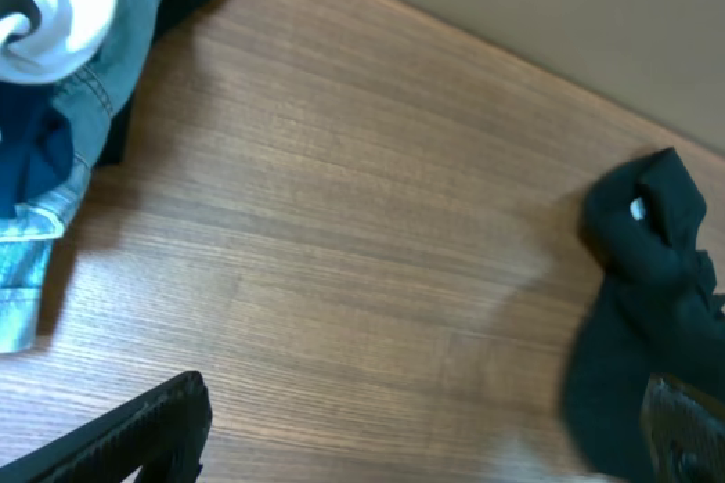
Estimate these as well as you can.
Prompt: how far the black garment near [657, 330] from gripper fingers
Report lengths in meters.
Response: 0.410

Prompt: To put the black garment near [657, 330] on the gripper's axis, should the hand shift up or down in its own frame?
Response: down

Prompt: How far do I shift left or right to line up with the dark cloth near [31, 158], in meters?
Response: left by 0.196

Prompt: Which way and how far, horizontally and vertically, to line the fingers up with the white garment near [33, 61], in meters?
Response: left by 0.183 and up by 0.054

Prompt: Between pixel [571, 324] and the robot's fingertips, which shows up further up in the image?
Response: pixel [571, 324]

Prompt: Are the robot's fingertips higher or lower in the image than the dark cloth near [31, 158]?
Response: lower

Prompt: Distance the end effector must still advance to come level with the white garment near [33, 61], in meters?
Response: 0.149

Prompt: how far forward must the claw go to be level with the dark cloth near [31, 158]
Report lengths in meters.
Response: 0.142

